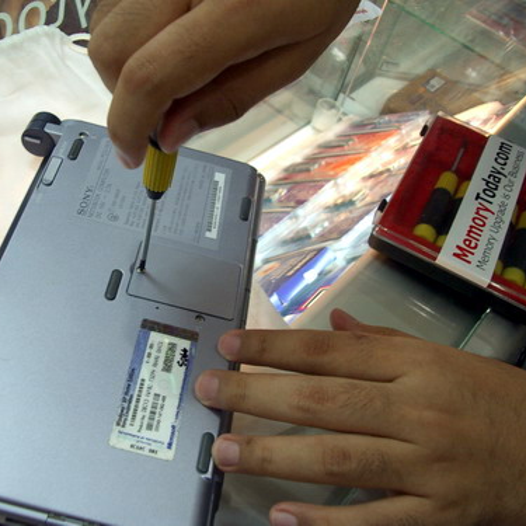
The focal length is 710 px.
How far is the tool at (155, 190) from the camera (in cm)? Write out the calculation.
Edges: (162, 149), (137, 269)
Actual size parallel to the image plane ≈ 6.2 cm
Size in the image = sqrt((162 - 137)^2 + (269 - 149)^2) = 123 px
Depth = focal length * actual size / size in the image = 710 * 6.2 / 123 = 35.8 cm
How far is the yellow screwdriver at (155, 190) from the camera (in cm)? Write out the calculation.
Edges: (162, 149), (137, 269)
Actual size parallel to the image plane ≈ 6.2 cm
Size in the image = sqrt((162 - 137)^2 + (269 - 149)^2) = 123 px
Depth = focal length * actual size / size in the image = 710 * 6.2 / 123 = 35.8 cm
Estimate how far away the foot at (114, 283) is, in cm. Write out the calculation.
Edges: (118, 269), (108, 300)
Actual size parallel to the image plane ≈ 1.9 cm
Size in the image = sqrt((118 - 108)^2 + (300 - 269)^2) = 33 px
Depth = focal length * actual size / size in the image = 710 * 1.9 / 33 = 40.9 cm
